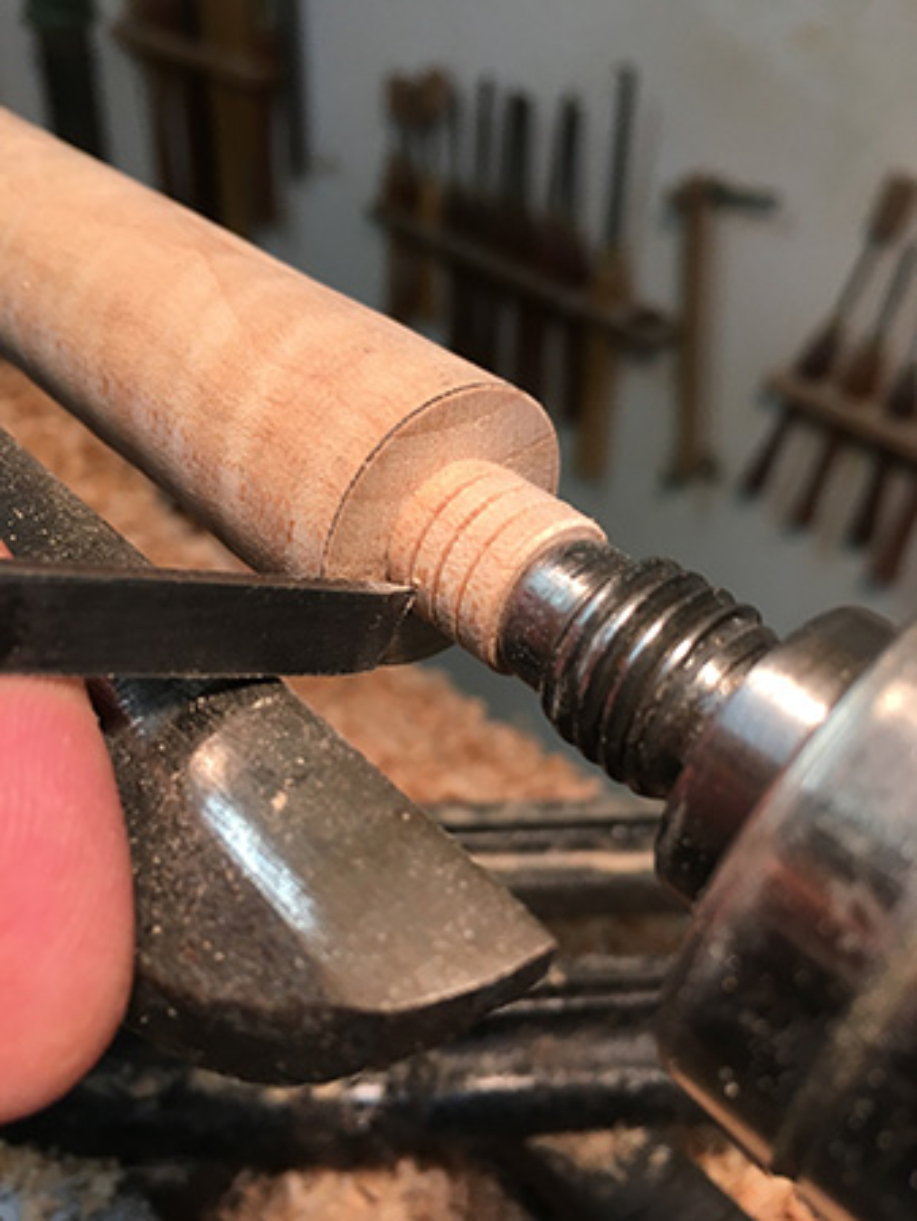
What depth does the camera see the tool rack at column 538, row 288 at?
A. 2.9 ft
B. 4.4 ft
B
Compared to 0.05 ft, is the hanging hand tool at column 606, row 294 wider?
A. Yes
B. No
A
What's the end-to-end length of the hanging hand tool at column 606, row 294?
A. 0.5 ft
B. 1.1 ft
B
